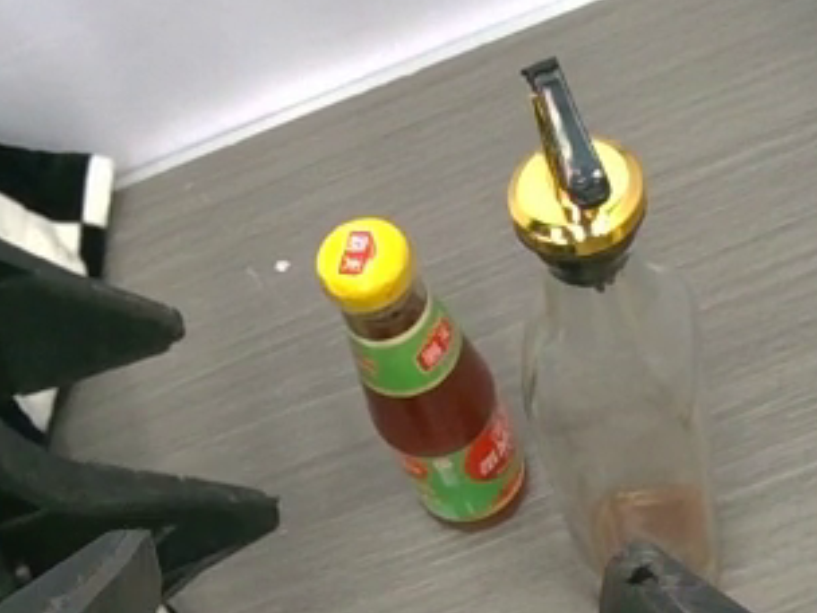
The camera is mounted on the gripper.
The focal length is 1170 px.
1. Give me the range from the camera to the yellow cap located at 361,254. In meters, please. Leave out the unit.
0.397
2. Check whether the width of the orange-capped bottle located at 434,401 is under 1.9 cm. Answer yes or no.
no
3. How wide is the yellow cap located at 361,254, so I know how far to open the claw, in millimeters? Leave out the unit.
31
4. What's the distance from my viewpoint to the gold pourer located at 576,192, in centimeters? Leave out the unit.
26.9
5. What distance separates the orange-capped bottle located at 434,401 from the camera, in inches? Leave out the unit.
17.6
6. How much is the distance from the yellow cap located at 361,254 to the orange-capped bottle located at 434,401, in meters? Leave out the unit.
0.075
